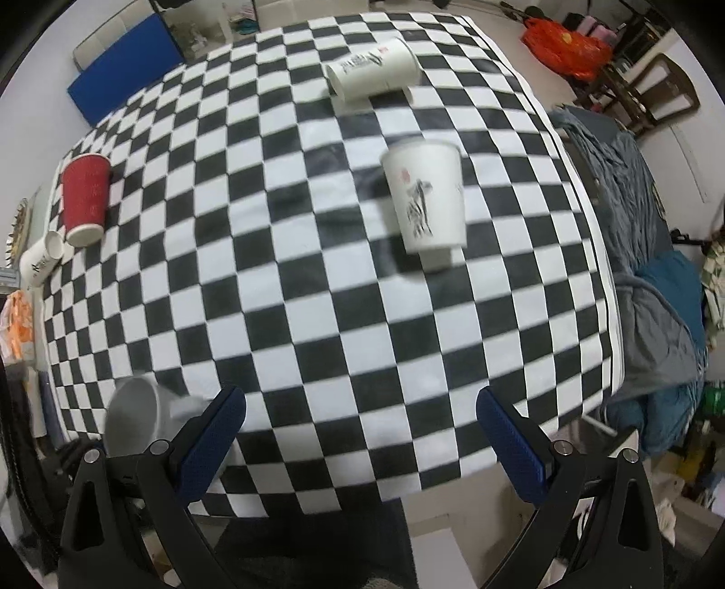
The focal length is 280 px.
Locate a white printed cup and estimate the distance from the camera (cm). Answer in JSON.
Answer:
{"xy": [426, 195], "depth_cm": 20.1}

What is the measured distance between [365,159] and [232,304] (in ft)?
0.656

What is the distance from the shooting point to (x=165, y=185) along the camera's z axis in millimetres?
260

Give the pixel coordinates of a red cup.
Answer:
[86, 200]

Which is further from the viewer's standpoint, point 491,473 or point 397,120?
point 491,473

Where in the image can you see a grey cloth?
[635, 227]

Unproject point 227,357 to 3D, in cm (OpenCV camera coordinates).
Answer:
(-13.3, 4.9, 25.4)

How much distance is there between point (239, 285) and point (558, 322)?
34.5 centimetres

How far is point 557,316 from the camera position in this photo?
259 millimetres

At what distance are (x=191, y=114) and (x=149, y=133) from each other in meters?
0.079

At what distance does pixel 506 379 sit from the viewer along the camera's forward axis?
25.6 cm

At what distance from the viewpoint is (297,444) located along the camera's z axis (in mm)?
251

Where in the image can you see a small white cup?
(41,258)

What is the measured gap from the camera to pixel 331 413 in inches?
9.95

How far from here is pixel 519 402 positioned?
0.835 feet

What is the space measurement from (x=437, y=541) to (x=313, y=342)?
1.317 meters

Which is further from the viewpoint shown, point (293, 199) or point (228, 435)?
point (293, 199)

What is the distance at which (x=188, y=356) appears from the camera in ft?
0.829

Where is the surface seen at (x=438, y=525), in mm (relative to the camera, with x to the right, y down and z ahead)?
(354, 992, 950)

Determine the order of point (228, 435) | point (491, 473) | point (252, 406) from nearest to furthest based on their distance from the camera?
point (228, 435) < point (252, 406) < point (491, 473)

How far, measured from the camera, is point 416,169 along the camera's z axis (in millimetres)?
199
